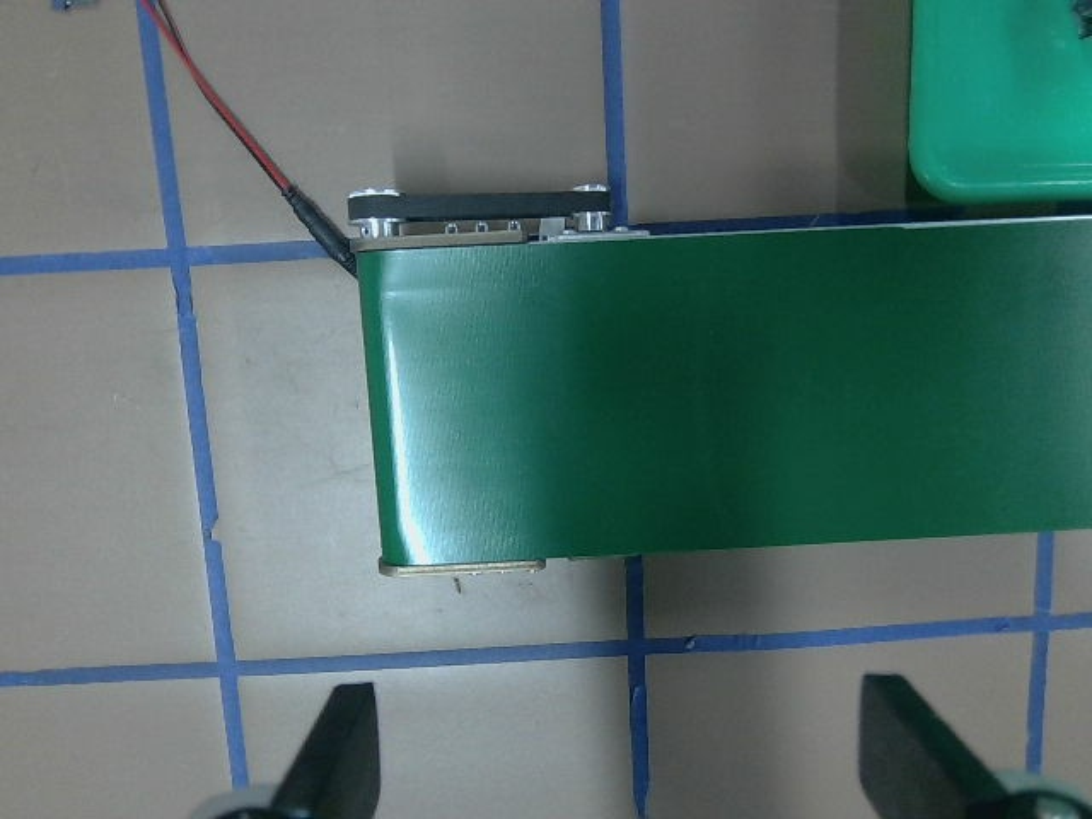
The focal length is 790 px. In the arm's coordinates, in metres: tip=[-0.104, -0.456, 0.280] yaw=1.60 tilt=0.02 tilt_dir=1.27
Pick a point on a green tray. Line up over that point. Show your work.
Green tray: pixel (999, 67)
Where the gripper would land: (571, 480)
Gap right in the image ≈ 0.230 m
Gap up in the image ≈ 0.200 m
Image right, in the arm's axes = (cos(yaw), sin(yaw)) = (cos(1.60), sin(1.60)) = (-0.029, 1.000)
Image up, in the arm's axes = (-sin(yaw), cos(yaw)) = (-1.000, -0.029)
Move = gap right × image right + gap up × image up = 0.230 × (-0.029, 1.000) + 0.200 × (-1.000, -0.029) = (-0.207, 0.224) m
Target = tip + move = (-0.104, -0.456) + (-0.207, 0.224) = (-0.311, -0.232) m
Distance to move = √((-0.207)² + 0.224²) = 0.305 m
Lined up before the move (within 0.02 m)? 0.305 ≥ 0.02, so no
